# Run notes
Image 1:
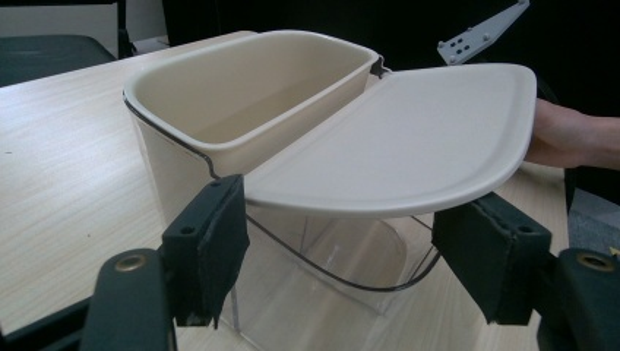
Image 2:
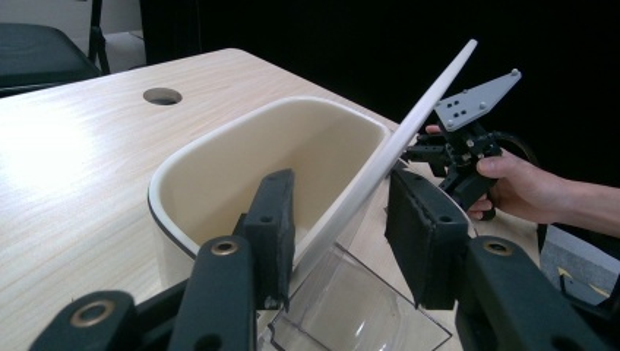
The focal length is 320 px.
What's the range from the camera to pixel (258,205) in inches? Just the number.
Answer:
3.4
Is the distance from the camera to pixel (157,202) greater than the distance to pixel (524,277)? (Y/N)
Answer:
Y
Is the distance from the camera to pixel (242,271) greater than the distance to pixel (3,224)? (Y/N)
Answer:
N
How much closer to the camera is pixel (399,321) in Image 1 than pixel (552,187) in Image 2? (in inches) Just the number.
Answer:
3.8
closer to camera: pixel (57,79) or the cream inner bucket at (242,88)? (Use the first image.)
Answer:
cream inner bucket at (242,88)
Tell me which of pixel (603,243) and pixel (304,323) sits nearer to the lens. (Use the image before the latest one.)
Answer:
pixel (304,323)
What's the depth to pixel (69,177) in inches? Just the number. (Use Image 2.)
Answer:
11.6
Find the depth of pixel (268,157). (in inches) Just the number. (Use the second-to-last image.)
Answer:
5.2
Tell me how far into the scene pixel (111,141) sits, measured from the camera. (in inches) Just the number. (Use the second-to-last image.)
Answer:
12.7
